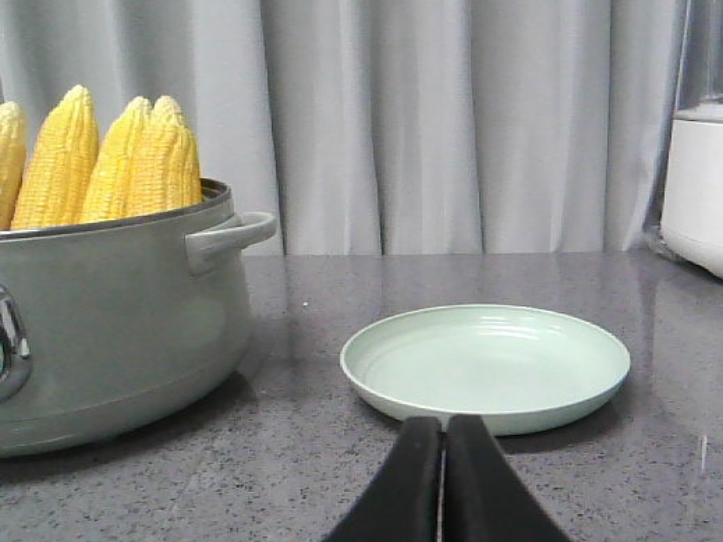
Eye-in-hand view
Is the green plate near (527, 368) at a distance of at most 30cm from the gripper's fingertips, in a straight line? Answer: No.
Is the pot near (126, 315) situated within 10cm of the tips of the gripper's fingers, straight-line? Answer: No.
